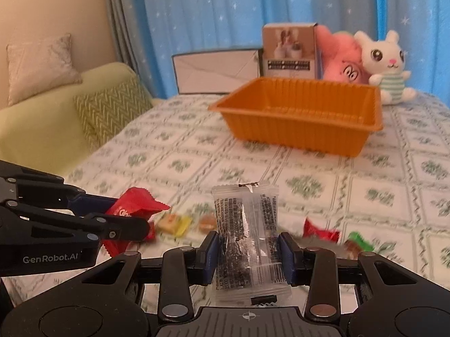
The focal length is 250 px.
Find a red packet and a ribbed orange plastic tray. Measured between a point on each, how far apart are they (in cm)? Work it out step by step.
Red packet: pixel (310, 230), depth: about 23.6 cm
Ribbed orange plastic tray: pixel (316, 124), depth: about 34.0 cm
Gap in the image plane: about 13.0 cm
Depth gap = 34.0 - 23.6 = 10.4 cm
Total distance = sqrt(gap in the image plane^2 + depth gap^2) = sqrt(13.0^2 + 10.4^2) = 16.6 cm
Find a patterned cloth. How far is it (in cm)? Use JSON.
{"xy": [422, 193], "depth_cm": 28.4}
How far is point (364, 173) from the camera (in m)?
0.333
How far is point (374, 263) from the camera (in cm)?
7.8
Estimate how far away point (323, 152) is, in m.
0.386
